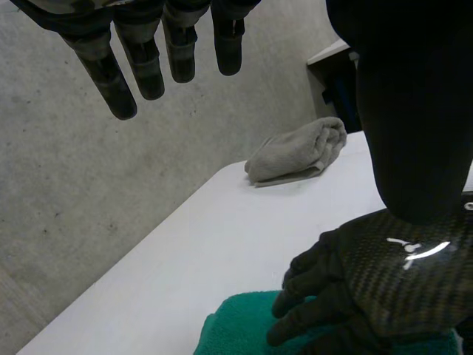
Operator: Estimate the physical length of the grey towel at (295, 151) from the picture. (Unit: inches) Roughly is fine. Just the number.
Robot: 9
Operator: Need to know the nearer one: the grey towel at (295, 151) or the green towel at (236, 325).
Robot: green towel
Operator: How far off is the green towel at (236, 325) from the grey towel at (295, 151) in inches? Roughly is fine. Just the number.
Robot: 15
